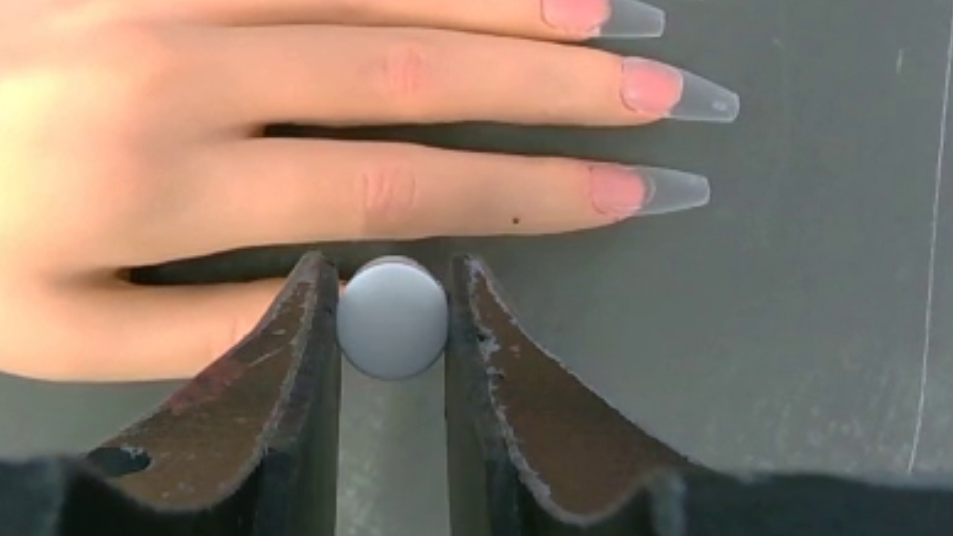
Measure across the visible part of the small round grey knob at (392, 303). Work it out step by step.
Actual span ≈ 1.6 cm
Endpoints: (392, 256), (392, 379)
Apparent span = 379 - 256 = 123 px
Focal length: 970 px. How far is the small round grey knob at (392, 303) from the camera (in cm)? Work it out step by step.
Depth = focal length · actual span / apparent span = 970 · 1.6 / 123 = 12.6 cm
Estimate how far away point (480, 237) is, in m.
0.183
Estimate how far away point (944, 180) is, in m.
0.170
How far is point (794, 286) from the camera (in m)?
0.172
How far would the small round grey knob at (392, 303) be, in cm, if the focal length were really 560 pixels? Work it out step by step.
Depth = focal length · actual span / apparent span = 560 · 1.6 / 123 = 7.3 cm
